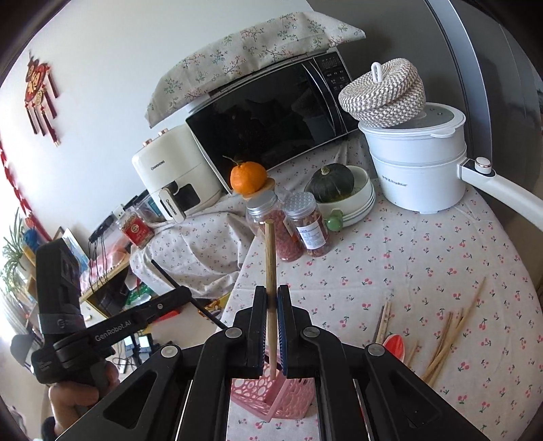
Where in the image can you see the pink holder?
(272,397)

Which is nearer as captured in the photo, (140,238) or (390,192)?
(390,192)

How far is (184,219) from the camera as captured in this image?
0.594 m

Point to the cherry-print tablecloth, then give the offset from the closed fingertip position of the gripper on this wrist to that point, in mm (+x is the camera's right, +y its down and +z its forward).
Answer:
(407, 258), offset (229, -3, 175)

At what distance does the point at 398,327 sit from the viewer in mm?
235

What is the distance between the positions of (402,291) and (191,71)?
0.624 meters

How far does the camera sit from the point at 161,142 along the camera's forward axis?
0.511 meters

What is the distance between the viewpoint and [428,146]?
0.787ft

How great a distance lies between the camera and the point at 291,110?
467mm

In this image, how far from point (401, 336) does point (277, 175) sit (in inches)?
20.08

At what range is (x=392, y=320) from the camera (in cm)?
24.8

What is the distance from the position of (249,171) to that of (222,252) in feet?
1.105

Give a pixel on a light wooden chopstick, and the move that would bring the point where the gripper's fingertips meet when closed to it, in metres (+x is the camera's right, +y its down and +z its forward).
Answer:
(270,258), offset (-0.002, -0.026, -0.012)

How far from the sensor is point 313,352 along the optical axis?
0.239 feet

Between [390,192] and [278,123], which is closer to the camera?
[390,192]

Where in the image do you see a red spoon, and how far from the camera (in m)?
[395,344], 0.207 m

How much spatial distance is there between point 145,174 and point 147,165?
37 millimetres

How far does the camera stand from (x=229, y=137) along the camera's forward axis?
1.586ft

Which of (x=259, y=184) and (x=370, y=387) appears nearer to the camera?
(x=370, y=387)

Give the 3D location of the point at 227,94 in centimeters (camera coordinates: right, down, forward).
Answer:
(-11.2, -35.5, 41.5)

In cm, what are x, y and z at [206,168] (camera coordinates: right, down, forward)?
(-21.5, -22.7, 62.5)
